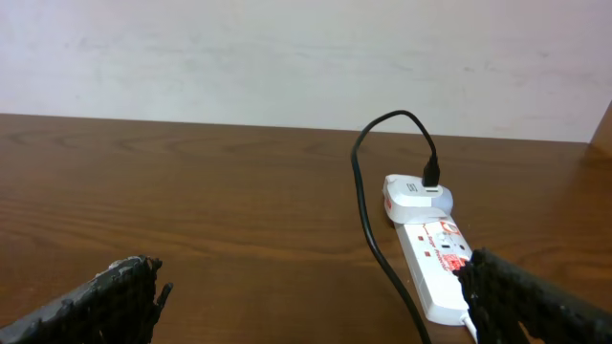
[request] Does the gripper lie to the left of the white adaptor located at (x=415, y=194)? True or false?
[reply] True
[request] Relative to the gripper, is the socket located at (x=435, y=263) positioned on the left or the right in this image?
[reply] Right
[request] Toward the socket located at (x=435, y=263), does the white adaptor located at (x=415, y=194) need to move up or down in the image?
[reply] Down
